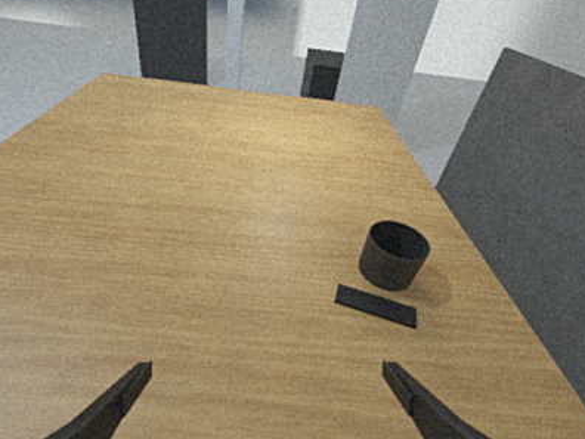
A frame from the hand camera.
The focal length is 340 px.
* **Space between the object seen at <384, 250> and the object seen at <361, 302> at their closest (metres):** 0.020 m
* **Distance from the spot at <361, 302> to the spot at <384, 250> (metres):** 0.124 m
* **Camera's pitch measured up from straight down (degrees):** 53°
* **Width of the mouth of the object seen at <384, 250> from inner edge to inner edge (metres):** 0.082 m
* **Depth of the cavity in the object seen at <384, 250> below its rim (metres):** 0.060 m
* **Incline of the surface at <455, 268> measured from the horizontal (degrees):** 0°
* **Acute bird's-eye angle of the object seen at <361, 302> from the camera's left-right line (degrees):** 15°
